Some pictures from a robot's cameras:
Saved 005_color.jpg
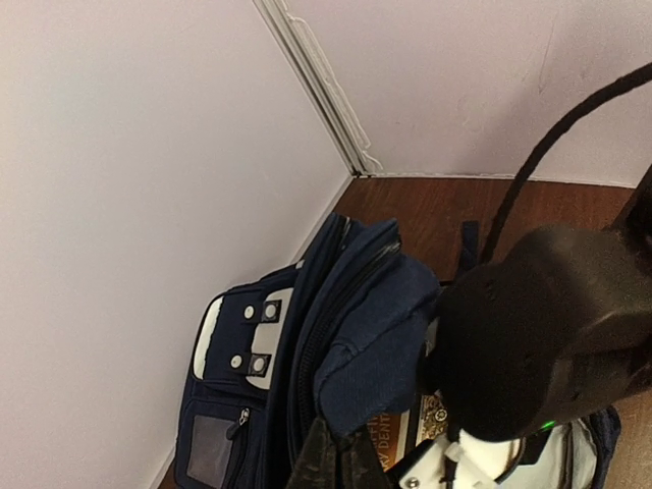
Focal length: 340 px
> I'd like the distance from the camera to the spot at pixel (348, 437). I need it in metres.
0.079 m
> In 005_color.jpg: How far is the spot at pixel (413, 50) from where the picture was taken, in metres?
0.489 m
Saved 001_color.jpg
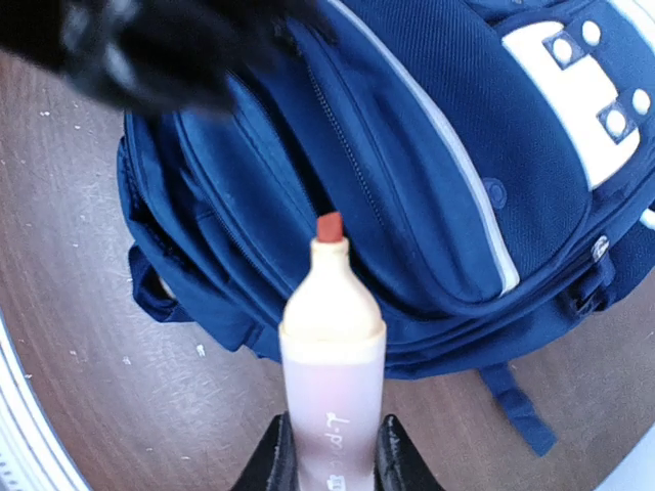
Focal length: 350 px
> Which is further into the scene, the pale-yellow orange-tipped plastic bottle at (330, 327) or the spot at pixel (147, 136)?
The spot at pixel (147, 136)
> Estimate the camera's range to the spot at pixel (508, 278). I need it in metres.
0.151 m
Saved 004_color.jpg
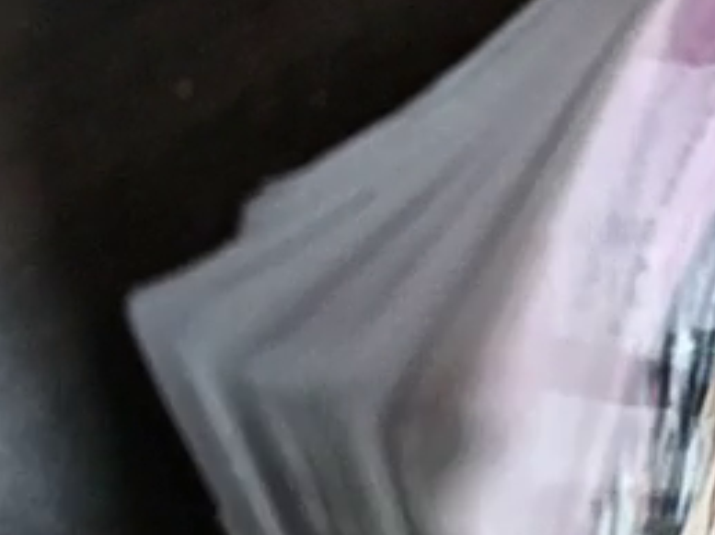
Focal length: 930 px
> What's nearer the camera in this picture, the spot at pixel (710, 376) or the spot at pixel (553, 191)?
The spot at pixel (553, 191)
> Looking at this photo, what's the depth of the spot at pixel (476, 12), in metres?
0.069 m
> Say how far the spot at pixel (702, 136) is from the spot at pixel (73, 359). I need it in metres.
0.067 m
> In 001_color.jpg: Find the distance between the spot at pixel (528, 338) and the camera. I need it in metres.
0.181 m
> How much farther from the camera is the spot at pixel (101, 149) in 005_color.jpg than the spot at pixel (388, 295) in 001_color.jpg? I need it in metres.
0.199 m
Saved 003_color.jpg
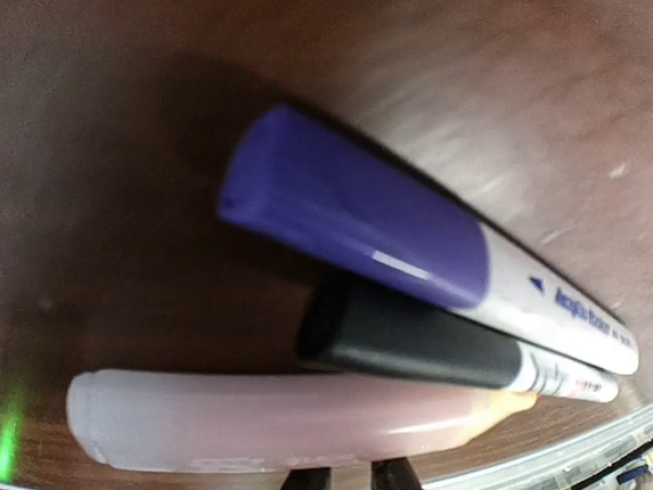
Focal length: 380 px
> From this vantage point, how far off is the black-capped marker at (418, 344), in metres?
0.044 m
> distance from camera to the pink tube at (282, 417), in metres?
0.058 m
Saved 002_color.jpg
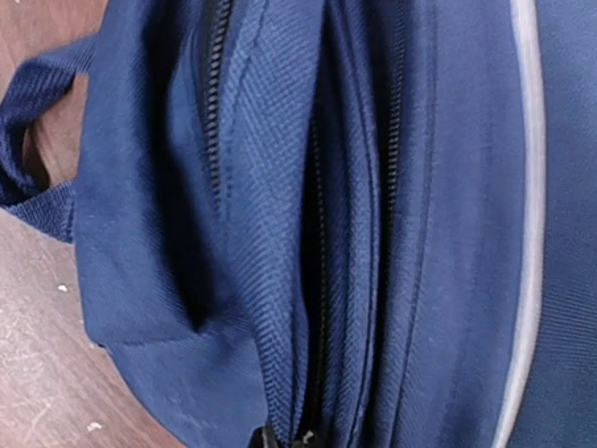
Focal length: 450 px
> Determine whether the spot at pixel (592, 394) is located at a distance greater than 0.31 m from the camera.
No
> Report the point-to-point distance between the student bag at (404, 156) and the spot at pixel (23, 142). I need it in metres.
0.150 m
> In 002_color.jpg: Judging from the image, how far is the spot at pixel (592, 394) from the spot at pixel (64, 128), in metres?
0.245 m
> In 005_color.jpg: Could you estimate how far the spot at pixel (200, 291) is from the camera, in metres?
0.501 m
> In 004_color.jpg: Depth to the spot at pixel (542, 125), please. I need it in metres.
0.062 m
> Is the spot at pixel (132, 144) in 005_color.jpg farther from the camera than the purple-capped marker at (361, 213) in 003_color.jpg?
Yes
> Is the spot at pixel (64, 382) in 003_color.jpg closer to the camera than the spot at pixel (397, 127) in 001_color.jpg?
Yes
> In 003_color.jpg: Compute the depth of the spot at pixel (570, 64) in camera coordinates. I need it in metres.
0.036 m
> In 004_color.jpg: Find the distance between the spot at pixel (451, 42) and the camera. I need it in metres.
0.068 m
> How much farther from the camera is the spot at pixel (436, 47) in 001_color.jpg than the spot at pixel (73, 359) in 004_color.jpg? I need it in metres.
0.115 m
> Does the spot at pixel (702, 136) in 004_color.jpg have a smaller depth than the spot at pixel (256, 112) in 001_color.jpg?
Yes
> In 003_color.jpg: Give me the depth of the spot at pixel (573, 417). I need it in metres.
0.148 m
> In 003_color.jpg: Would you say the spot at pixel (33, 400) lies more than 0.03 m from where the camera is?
Yes
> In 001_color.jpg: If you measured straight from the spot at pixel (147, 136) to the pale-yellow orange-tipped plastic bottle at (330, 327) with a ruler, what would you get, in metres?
0.165 m
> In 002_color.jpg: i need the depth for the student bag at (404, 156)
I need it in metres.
0.119 m
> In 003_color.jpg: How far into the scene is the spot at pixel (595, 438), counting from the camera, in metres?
0.221 m
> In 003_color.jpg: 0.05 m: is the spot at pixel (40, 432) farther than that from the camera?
Yes
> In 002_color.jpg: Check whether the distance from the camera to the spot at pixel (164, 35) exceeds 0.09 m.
Yes
